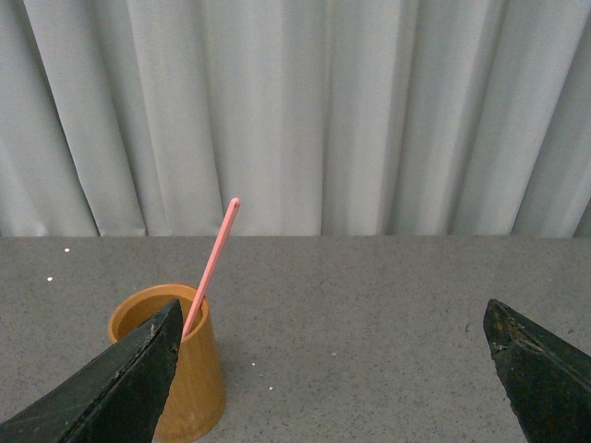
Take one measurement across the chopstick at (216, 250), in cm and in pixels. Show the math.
Real span ~ 12.2 cm
Endpoints: (182, 340), (237, 198)
Span in pixels = sqrt((237 - 182)**2 + (340 - 198)**2) = 152 px
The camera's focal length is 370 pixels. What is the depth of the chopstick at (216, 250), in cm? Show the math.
Depth = focal length * real span / span in pixels = 370 * 12.2 / 152 = 29.7 cm
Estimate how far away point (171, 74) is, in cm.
50.2
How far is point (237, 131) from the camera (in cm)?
58.0
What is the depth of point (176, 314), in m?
0.10
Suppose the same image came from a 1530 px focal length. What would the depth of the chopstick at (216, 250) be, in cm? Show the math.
Depth = focal length * real span / span in pixels = 1530 * 12.2 / 152 = 122.8 cm
